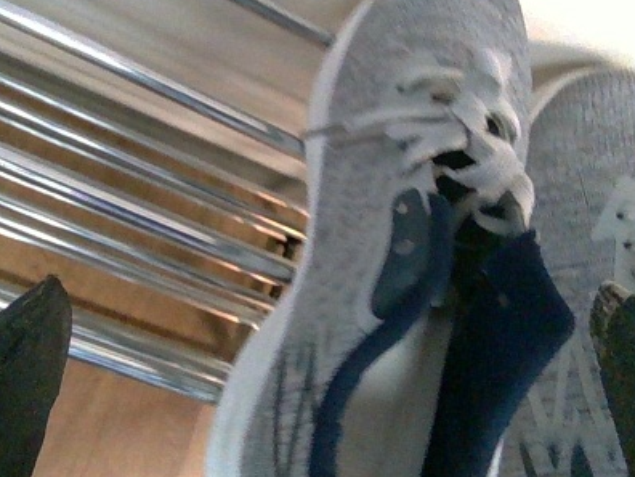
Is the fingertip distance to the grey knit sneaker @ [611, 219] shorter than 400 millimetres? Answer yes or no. Yes.
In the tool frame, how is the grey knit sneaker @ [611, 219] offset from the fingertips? 142 millimetres to the right, 91 millimetres down, 151 millimetres forward.
